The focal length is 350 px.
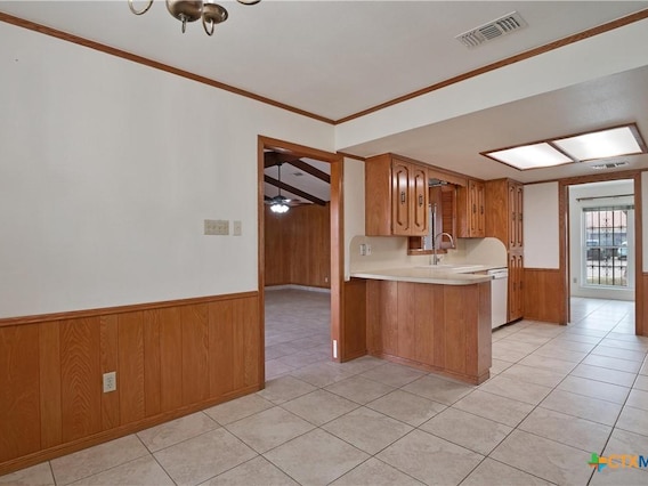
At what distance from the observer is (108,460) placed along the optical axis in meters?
2.07

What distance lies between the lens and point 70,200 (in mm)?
2150

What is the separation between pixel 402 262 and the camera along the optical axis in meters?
4.60

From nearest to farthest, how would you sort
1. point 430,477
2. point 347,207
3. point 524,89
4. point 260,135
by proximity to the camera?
1. point 430,477
2. point 524,89
3. point 260,135
4. point 347,207

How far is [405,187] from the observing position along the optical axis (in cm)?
409

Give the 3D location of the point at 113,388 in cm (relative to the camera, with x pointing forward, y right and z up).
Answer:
(231, -138, -95)

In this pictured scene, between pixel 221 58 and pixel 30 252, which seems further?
pixel 221 58

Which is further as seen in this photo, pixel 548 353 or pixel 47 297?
pixel 548 353

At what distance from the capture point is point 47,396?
207 centimetres

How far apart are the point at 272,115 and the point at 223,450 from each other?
2629 millimetres

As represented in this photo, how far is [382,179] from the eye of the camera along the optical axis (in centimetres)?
393

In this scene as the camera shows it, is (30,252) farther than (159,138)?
No

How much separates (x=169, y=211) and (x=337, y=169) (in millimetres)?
1884

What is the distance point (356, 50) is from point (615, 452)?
297 centimetres

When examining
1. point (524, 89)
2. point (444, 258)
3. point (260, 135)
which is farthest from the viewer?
point (444, 258)

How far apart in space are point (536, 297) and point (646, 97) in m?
3.98

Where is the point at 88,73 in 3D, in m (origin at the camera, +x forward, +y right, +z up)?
(2.23, -1.49, 1.07)

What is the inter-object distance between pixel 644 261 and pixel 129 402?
6235mm

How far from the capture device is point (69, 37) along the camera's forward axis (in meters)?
2.16

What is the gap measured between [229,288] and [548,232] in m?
5.17

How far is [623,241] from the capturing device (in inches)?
303

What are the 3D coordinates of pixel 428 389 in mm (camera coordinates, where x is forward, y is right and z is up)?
(3096, 906, -1275)

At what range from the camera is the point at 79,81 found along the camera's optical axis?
220 cm
